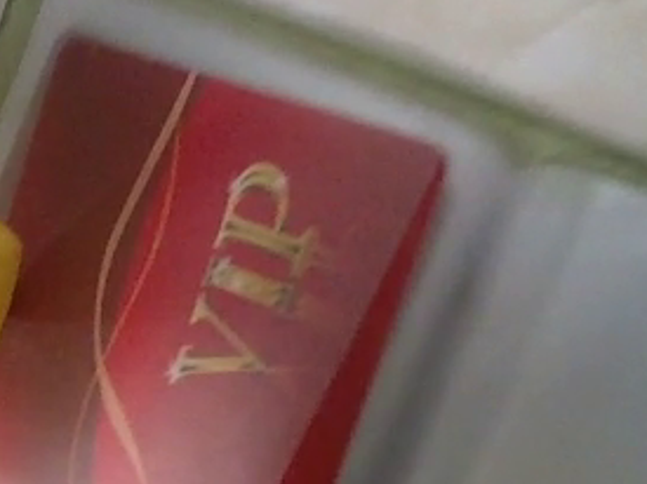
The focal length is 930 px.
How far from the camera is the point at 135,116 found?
11.9 centimetres

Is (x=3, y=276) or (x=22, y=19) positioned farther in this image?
(x=22, y=19)

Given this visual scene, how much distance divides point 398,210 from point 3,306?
0.052 metres

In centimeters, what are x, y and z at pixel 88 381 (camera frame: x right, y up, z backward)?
(-3.1, -1.8, -11.8)

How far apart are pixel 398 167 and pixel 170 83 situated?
32 millimetres

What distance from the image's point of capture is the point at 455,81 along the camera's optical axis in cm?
12.0

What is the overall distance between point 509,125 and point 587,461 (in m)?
0.042

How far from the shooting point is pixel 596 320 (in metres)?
0.114

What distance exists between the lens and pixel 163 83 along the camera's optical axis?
119mm

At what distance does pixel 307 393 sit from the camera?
0.365 ft

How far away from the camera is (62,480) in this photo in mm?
118

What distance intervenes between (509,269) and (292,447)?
34 mm

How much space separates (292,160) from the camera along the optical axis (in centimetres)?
11.3

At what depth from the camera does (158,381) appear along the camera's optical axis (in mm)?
116

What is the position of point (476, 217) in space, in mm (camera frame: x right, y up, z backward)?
(18, 3, -115)

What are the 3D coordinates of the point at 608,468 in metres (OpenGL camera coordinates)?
(0.034, -0.027, -0.113)

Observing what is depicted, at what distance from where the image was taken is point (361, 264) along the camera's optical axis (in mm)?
110

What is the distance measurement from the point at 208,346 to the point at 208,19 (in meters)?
0.045

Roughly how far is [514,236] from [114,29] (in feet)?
0.200

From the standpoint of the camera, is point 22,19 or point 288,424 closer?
point 288,424
